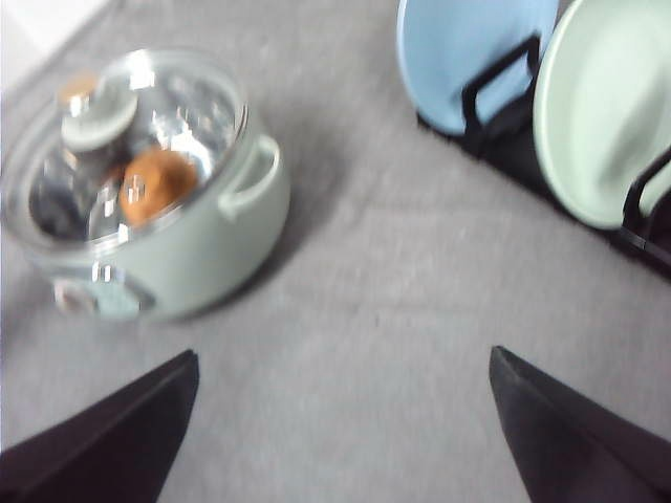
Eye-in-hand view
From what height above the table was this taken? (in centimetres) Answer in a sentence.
It's 39.2 centimeters up.

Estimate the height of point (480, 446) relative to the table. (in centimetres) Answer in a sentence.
Its height is 0.0 centimeters.

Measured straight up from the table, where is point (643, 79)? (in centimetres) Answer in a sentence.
It's 8.5 centimeters up.

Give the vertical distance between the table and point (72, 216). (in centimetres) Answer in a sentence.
It's 7.3 centimeters up.

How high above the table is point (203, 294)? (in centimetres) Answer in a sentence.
It's 4.3 centimeters up.

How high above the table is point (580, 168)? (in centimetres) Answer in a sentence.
Its height is 6.4 centimeters.

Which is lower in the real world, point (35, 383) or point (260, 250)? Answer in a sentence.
It's point (35, 383).

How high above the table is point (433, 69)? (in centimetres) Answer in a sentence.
Its height is 8.8 centimeters.

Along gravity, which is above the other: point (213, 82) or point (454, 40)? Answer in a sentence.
It's point (213, 82).

